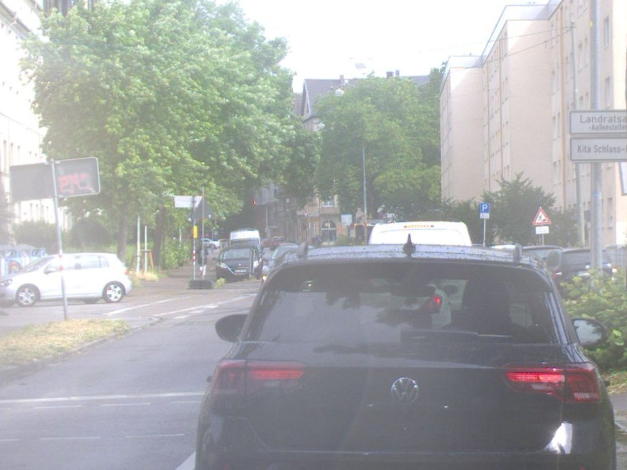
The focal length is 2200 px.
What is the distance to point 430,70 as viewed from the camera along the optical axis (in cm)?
3063

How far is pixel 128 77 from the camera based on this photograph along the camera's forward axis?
79.5m

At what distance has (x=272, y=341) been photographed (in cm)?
879

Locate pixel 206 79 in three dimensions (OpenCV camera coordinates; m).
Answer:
(-3.80, -5.49, 78.75)

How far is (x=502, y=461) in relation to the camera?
8.62 metres

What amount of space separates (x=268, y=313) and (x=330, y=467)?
65 centimetres

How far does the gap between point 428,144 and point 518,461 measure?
2206cm

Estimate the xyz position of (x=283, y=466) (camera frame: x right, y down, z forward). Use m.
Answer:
(-0.12, 0.90, 8.63)

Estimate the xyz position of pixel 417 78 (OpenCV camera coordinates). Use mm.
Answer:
(1448, -2159, 30622)

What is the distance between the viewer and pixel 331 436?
8710 mm

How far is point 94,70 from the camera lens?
260 ft

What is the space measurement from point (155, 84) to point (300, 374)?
71.3 meters

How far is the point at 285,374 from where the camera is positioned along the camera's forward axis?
8.68m

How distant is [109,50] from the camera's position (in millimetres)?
79614

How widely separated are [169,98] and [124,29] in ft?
9.63

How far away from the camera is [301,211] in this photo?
8.83 metres
